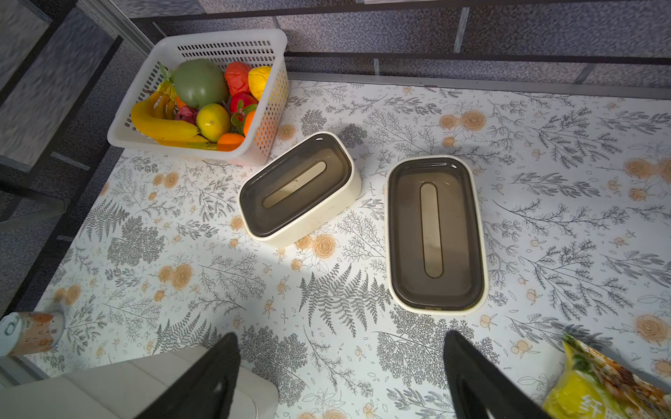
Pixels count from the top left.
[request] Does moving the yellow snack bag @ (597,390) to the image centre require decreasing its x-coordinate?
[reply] yes
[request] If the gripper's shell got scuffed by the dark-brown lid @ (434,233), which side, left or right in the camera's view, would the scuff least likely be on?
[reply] left
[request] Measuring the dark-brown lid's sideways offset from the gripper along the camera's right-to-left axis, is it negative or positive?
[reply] negative
